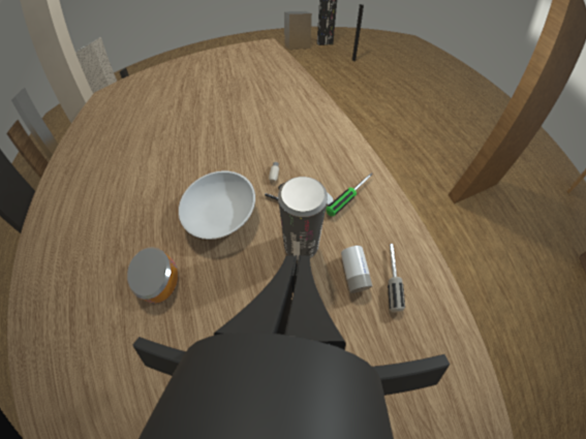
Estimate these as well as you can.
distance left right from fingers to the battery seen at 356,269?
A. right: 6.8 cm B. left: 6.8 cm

A

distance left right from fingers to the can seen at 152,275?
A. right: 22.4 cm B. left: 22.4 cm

B

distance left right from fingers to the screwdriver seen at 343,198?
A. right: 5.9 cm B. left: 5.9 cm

A

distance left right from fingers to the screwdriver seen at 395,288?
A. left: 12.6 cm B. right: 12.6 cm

B

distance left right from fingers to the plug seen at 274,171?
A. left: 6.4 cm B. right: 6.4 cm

A

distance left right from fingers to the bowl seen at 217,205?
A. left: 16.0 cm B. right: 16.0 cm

A

